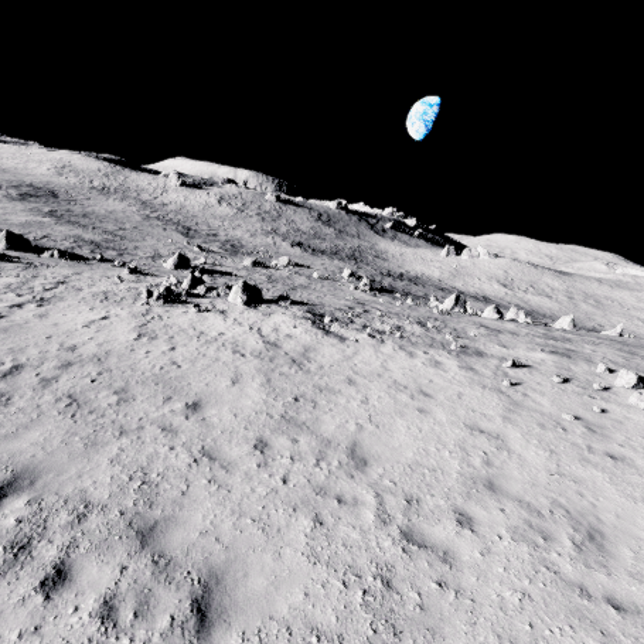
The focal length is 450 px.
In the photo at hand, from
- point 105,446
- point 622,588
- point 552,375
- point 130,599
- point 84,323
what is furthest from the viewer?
point 84,323

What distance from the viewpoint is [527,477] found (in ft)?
27.2

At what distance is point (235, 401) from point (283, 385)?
1.56 metres

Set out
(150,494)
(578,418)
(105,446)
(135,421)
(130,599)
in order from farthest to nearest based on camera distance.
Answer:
(578,418)
(135,421)
(105,446)
(150,494)
(130,599)

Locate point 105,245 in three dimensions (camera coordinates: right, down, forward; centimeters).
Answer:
(-1900, -652, 4176)

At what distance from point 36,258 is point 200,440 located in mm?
27402

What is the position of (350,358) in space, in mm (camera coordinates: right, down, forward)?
(954, 1262, 14760)

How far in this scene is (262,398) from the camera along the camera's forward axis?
11229 mm

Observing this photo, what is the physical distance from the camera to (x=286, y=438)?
940 centimetres

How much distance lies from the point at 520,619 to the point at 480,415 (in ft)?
19.1

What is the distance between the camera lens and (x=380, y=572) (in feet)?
19.7

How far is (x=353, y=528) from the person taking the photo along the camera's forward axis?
6822 mm

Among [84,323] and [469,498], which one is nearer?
[469,498]

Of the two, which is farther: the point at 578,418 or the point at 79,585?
the point at 578,418

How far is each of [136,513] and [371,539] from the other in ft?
11.9

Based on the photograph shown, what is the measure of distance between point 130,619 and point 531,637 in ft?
15.7

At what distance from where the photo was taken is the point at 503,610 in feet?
17.9

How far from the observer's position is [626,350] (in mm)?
16769

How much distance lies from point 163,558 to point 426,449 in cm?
542

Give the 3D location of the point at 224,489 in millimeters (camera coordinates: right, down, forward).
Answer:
(-1653, 2874, 7608)

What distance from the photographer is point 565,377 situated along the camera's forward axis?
13.6 m

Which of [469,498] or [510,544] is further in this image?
[469,498]

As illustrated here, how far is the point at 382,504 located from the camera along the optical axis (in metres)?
7.44
